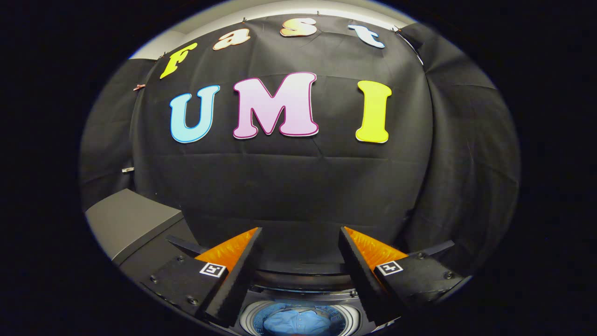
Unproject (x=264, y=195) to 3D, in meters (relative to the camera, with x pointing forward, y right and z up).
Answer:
(0.604, -0.158, -0.117)

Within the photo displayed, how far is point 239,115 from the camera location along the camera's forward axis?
530 mm

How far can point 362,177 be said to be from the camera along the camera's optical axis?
577 millimetres

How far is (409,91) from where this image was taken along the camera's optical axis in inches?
18.64

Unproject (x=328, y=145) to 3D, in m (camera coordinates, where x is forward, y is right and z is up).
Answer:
(0.554, 0.097, 0.110)

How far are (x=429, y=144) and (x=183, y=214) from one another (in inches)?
55.93

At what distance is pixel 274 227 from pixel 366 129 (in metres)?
0.626

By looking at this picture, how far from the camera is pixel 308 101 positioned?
514 millimetres

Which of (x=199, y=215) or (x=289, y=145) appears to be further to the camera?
(x=199, y=215)

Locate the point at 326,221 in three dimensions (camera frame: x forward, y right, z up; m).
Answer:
(0.622, 0.103, -0.252)

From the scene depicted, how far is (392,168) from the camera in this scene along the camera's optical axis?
1.850 feet

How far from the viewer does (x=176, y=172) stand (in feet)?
1.939

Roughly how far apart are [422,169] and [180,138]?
120.6 centimetres

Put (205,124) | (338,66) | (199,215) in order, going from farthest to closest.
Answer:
(199,215) → (205,124) → (338,66)

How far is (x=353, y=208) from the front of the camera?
1.987 feet

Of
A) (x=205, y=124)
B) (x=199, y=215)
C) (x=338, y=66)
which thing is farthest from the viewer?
(x=199, y=215)

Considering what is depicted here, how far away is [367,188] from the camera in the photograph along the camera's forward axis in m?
0.586

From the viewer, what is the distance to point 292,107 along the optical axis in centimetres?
52.2

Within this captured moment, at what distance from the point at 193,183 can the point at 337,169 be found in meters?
0.687

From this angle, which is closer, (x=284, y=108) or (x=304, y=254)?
(x=284, y=108)

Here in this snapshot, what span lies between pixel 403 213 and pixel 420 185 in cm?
18.5

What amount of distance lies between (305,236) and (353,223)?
0.233 m

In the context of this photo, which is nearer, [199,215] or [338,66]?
[338,66]
